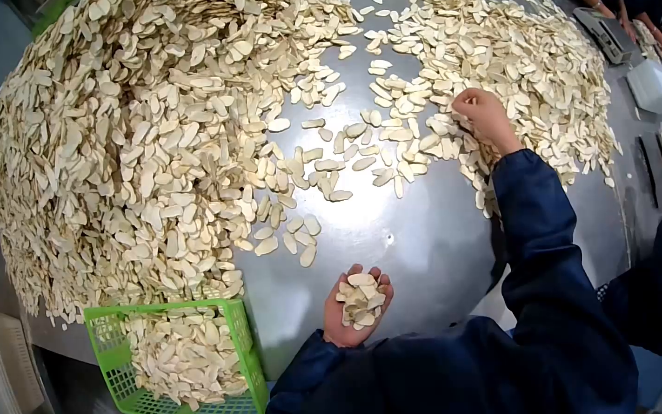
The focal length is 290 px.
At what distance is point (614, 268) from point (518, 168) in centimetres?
46.4

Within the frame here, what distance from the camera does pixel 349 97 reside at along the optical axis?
1.667ft

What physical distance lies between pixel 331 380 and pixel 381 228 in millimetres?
253

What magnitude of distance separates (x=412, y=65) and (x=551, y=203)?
14.96 inches

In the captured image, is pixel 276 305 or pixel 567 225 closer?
pixel 567 225

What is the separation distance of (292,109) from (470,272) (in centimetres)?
43.0

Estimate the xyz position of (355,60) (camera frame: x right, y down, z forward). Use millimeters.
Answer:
(41, -293, 521)

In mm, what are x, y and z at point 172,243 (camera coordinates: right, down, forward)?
(-248, 54, 394)

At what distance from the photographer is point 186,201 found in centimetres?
37.7

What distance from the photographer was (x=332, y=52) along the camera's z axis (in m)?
0.531

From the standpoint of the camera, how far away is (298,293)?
0.455 meters

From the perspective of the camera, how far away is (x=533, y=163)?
332 mm

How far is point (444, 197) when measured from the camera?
46.4cm

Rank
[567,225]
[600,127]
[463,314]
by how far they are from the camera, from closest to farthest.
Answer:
1. [567,225]
2. [463,314]
3. [600,127]

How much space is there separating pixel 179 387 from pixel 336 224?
16.02 inches

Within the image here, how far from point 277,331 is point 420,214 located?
1.025 ft

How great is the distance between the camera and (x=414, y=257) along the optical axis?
0.449 m

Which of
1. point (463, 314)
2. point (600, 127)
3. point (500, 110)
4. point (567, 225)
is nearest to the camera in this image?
point (567, 225)

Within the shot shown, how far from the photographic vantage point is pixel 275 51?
1.568 feet

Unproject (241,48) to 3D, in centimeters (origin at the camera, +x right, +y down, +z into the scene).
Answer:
(-16.5, -27.2, 42.8)

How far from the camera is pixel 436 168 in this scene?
1.554ft

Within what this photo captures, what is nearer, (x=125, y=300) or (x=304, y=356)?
(x=304, y=356)
